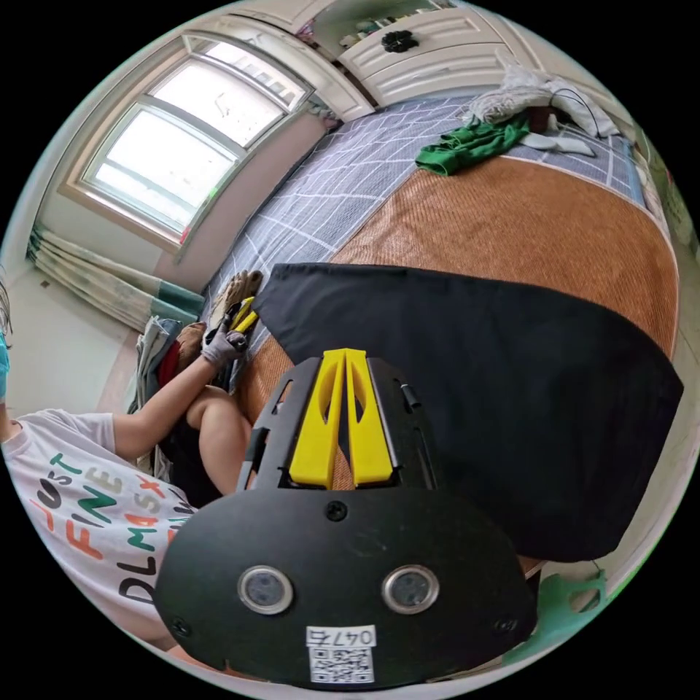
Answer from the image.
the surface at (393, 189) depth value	598 mm.
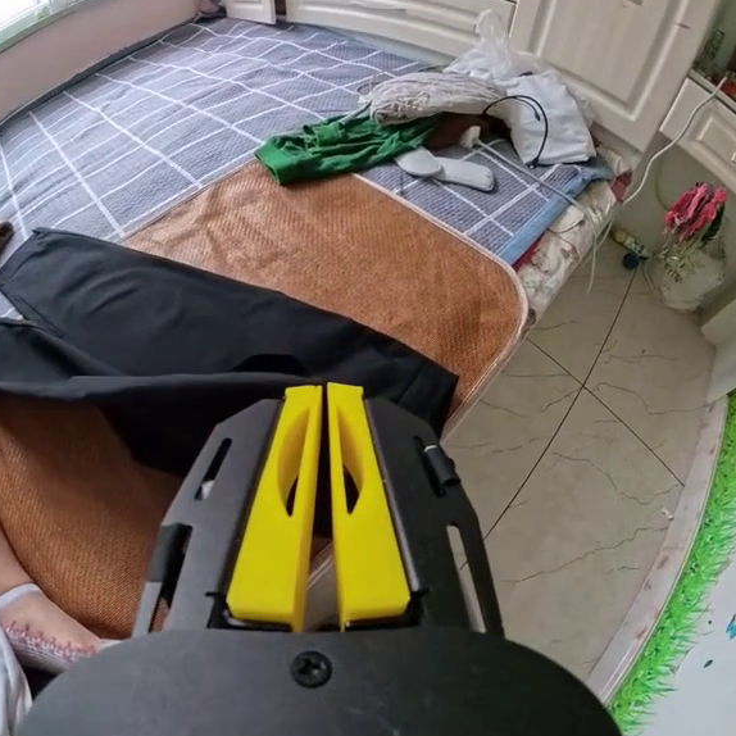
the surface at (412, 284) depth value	806 mm.
